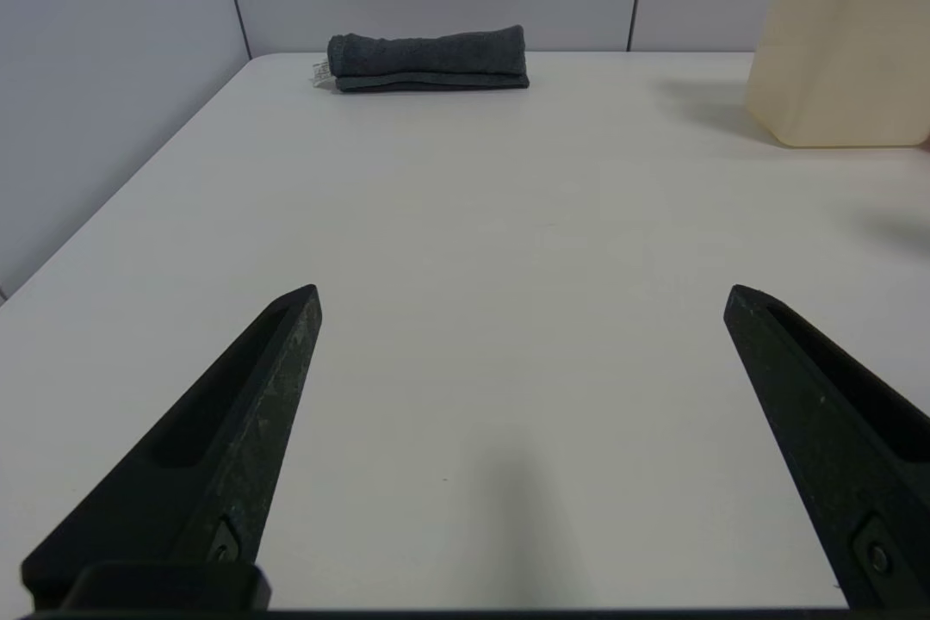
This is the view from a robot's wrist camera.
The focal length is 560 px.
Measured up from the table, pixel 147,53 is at 2.0 inches.
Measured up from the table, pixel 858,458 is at 4.1 inches.
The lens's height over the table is 6.8 inches.
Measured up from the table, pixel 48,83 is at 2.5 inches.
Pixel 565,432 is 0.0 inches above the table.
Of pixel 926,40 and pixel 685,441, pixel 685,441 is lower.
